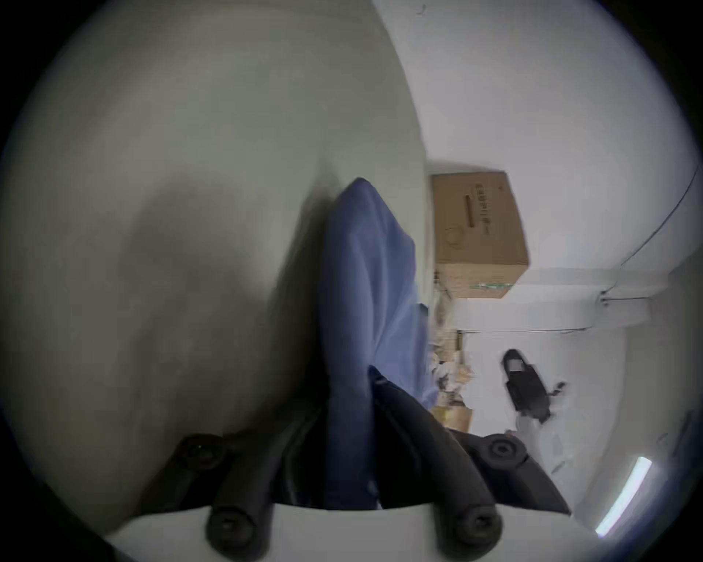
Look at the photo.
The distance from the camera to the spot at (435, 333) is 31.6 in.
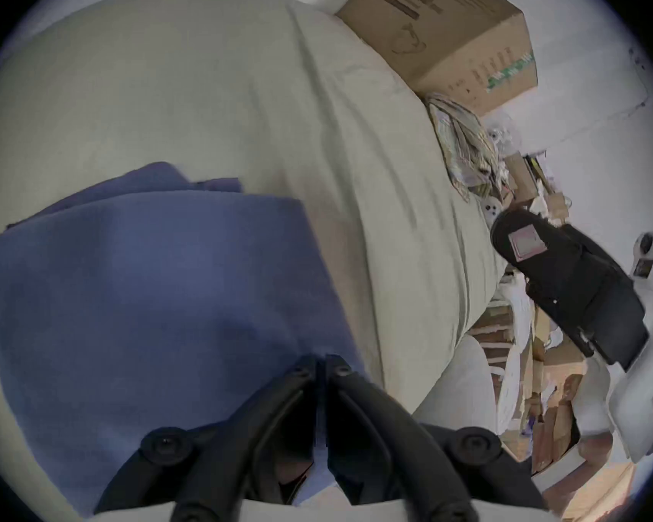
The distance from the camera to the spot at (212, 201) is 4.7 in.
